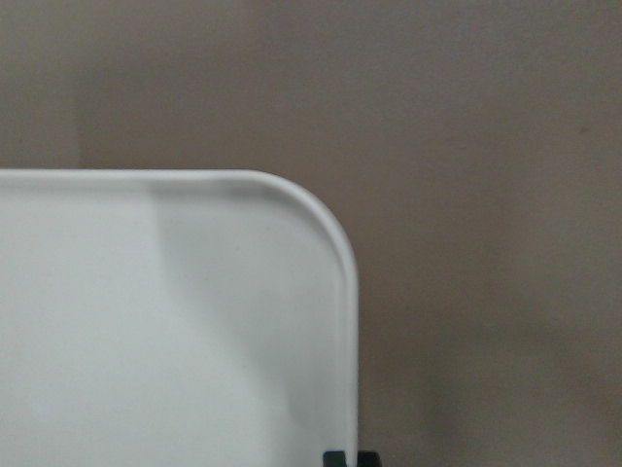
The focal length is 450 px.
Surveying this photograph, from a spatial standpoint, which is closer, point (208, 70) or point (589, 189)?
point (589, 189)

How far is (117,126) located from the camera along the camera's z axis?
0.279m

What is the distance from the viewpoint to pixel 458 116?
224mm

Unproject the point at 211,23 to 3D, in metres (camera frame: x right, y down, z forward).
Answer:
(-0.056, -0.115, 0.249)

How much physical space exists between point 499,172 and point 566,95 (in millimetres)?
45

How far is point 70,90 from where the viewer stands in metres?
0.283

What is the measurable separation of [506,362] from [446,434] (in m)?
0.057

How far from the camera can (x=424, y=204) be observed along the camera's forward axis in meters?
0.237

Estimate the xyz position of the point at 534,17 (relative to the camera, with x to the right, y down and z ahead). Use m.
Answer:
(0.102, -0.099, 0.206)

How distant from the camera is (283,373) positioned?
0.196m

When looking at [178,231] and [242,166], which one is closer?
[178,231]

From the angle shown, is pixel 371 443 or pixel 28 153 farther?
pixel 28 153

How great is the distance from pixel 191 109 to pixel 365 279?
0.141m

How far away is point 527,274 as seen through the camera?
0.229 m

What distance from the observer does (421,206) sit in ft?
0.779

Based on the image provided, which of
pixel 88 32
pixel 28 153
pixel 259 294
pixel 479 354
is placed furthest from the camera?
pixel 28 153

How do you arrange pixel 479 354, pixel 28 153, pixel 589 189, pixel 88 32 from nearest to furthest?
pixel 589 189 → pixel 479 354 → pixel 88 32 → pixel 28 153

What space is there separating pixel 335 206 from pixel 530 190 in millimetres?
99

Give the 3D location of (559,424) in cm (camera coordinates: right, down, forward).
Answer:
(13.2, 10.3, 23.9)

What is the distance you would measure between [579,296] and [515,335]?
0.037 meters

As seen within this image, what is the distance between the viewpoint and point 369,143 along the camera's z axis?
0.238 metres

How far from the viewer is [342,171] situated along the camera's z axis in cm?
24.5
